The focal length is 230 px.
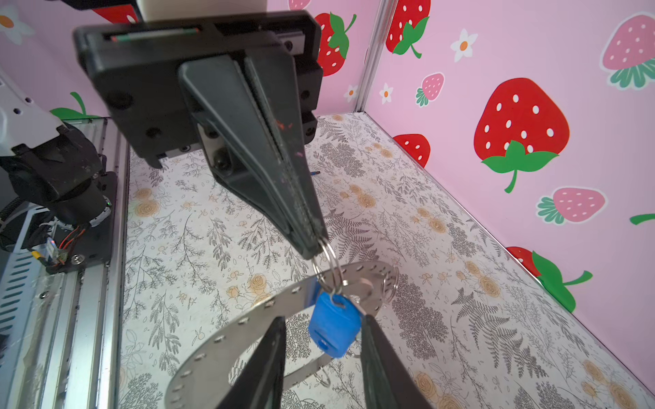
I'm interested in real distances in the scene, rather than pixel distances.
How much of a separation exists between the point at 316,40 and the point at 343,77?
750 millimetres

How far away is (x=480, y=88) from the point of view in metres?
0.537

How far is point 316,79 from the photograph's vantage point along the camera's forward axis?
0.439 feet

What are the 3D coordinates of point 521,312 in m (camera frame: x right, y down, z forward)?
(0.367, 0.198, 0.425)

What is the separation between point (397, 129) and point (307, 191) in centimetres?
76.0

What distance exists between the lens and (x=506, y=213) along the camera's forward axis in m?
0.536

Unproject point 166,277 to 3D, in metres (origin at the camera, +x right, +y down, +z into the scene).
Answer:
(-0.245, 0.115, 0.358)

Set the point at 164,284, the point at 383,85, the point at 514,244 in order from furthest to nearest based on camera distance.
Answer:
the point at 383,85 > the point at 514,244 > the point at 164,284

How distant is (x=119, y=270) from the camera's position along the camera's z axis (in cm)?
35.2

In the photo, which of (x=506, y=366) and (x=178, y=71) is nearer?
(x=178, y=71)

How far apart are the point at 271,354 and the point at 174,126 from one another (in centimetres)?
10.1

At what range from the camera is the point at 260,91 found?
0.091 meters

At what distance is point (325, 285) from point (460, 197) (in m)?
0.648

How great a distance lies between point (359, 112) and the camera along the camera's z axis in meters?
0.901

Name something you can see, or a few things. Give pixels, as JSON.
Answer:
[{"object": "spare small ring", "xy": [389, 287]}, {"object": "keyring", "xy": [334, 325]}]

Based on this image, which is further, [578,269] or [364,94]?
[364,94]

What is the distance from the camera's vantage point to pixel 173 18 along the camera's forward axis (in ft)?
0.311

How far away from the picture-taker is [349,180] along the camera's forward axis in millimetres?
589
